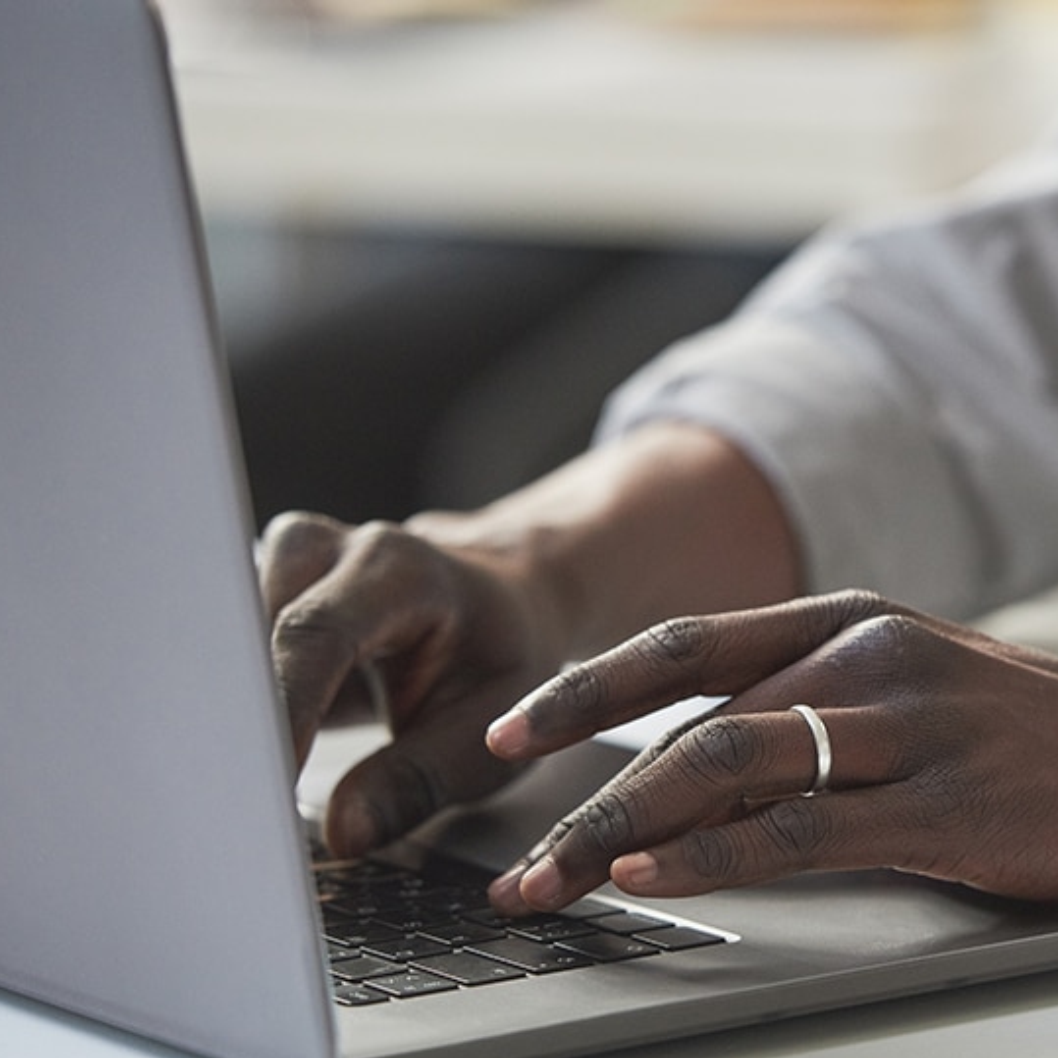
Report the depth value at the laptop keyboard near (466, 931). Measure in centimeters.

89 cm.

